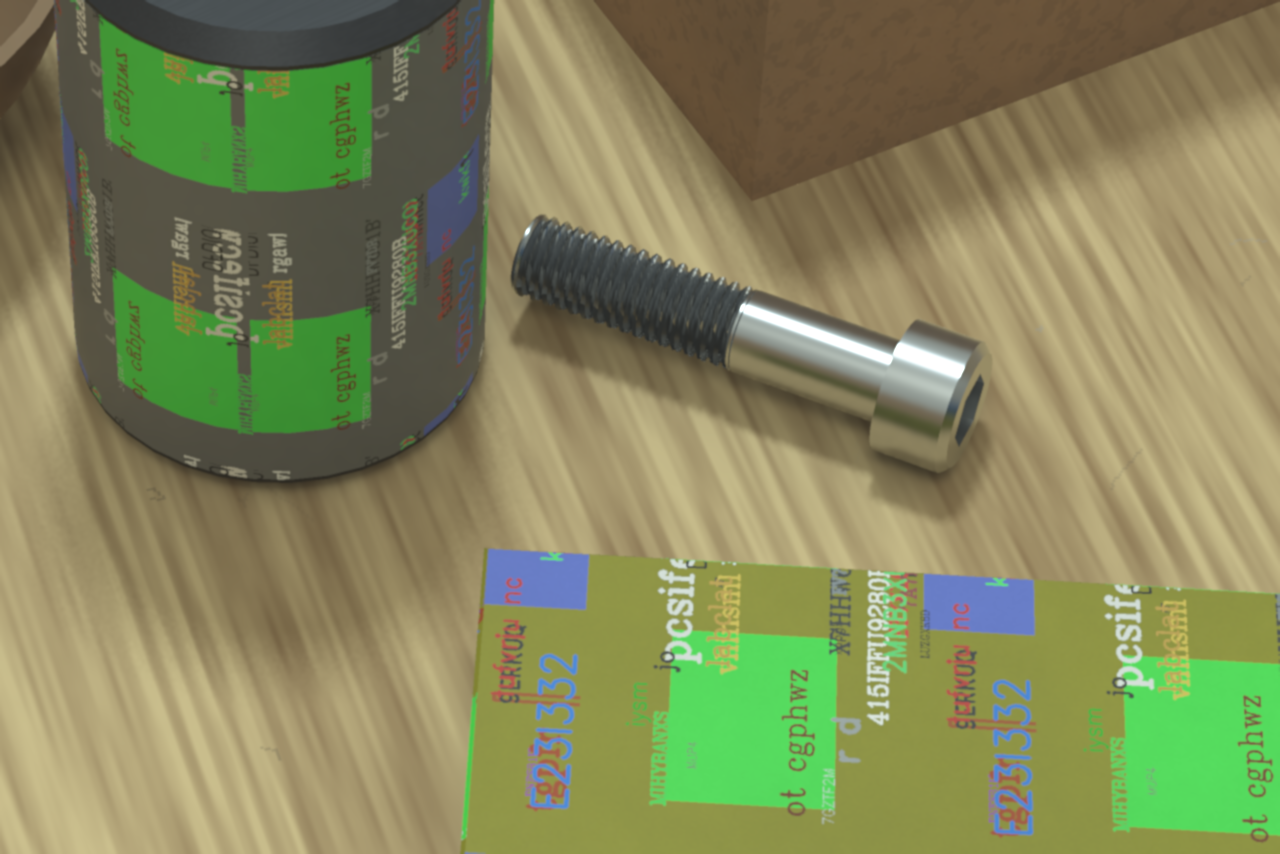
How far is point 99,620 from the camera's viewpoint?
2.812ft

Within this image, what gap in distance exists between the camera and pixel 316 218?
32.51 inches

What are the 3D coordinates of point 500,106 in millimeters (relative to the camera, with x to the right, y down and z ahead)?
(-27, -61, 945)

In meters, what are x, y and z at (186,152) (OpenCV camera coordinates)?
(-0.075, -0.045, 0.816)

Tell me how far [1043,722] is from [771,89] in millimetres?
151

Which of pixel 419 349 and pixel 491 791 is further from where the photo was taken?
pixel 419 349

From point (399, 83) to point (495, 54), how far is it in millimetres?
145

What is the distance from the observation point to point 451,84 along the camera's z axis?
823mm

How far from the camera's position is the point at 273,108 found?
805mm

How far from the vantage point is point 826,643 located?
0.825m

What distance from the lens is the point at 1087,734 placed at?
2.674 ft

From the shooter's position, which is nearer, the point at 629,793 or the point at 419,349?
the point at 629,793

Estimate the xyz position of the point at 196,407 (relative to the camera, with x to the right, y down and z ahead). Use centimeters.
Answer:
(-7.7, -0.3, 86.3)

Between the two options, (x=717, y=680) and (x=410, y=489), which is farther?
(x=410, y=489)

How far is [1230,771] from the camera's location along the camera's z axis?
2.661 ft

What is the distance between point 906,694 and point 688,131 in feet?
0.535

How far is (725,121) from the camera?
92.9cm

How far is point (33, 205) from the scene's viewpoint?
92.2cm

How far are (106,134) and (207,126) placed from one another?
24 millimetres

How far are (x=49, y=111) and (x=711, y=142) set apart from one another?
0.411 feet

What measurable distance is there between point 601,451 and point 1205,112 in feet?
0.483
